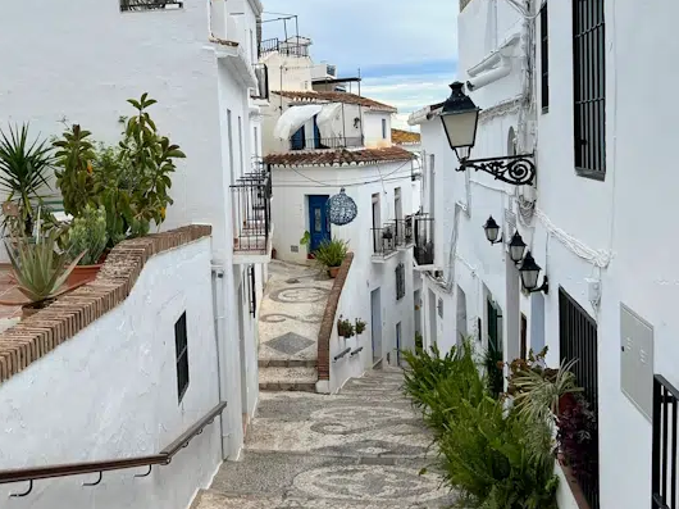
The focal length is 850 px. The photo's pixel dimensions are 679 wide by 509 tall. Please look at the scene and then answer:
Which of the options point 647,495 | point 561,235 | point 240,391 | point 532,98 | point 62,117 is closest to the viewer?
point 647,495

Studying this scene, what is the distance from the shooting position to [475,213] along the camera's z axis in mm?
11939

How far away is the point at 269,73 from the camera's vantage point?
108ft

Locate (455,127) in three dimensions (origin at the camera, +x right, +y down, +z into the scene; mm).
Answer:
(954, -1055, 7166)

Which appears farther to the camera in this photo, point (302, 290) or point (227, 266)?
point (302, 290)

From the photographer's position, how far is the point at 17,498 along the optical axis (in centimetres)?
478

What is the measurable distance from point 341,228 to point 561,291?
16.9 meters

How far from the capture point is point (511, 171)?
784 centimetres

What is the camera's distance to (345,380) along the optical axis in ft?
65.1

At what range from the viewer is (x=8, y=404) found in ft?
15.6

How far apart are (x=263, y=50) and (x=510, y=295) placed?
2866 centimetres

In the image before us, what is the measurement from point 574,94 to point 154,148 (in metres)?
5.40

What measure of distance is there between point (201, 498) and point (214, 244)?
310cm

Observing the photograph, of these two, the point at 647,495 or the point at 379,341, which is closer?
the point at 647,495

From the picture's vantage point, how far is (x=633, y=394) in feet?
15.9

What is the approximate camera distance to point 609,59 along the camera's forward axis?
5.10 metres

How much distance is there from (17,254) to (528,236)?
4.68 m

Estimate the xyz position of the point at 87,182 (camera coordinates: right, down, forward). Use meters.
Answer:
(-2.97, -0.84, 9.82)

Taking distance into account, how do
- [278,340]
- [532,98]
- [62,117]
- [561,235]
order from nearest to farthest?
[561,235]
[532,98]
[62,117]
[278,340]

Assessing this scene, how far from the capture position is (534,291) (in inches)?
314

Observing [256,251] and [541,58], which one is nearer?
[541,58]

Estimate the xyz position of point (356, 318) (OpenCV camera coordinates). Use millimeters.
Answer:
(419, 1632, 22283)

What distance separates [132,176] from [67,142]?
41.0 inches
